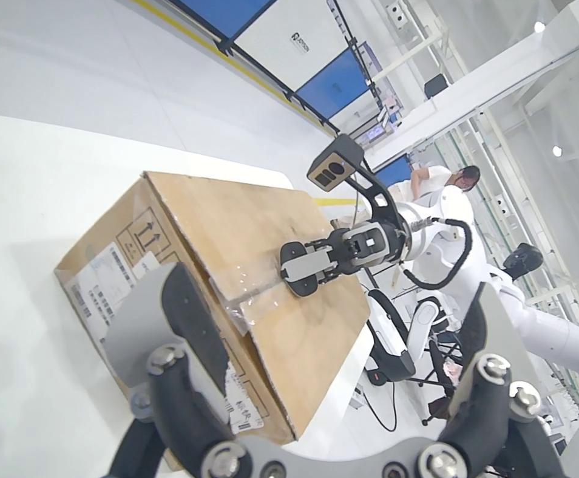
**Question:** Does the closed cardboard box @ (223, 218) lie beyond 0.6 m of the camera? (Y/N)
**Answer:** N.

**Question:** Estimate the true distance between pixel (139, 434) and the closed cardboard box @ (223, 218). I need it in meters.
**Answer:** 0.216 m.

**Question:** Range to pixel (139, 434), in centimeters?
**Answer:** 7.6 cm.

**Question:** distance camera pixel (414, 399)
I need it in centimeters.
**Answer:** 257.0 cm.

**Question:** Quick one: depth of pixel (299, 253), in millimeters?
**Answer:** 308 mm.

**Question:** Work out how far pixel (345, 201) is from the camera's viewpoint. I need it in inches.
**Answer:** 158.8 in.

